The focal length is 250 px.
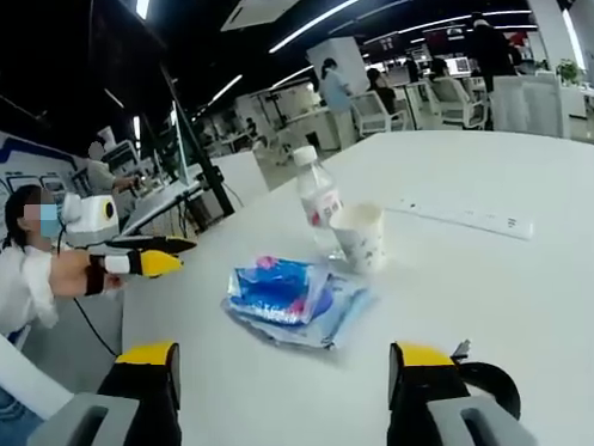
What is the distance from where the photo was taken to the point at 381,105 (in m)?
2.604

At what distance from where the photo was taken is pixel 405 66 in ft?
9.050

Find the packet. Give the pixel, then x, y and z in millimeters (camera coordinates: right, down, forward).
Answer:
(283, 294), at (-17, 95, 325)

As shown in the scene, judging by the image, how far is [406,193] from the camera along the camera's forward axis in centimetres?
50.6

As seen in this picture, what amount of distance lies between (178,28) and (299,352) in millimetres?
3808

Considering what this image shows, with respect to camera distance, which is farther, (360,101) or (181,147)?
(360,101)

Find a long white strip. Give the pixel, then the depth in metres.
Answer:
[463,214], 0.367 metres

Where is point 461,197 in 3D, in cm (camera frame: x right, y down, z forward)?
(31.8, -5.1, 40.9)

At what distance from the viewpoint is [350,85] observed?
125.78 inches

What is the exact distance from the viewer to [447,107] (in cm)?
220.6

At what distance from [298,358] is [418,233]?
26.5 centimetres

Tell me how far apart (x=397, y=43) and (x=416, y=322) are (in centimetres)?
371.7

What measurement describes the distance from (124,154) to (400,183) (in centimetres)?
517.8

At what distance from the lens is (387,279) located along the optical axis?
0.317 metres

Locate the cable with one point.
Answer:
(487, 384)

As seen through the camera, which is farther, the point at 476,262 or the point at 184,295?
the point at 184,295

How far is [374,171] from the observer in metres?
0.680

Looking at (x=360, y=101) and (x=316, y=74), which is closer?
(x=360, y=101)

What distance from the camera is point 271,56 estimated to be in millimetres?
4557

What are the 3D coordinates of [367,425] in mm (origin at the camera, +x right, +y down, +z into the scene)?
(65, 173, 160)
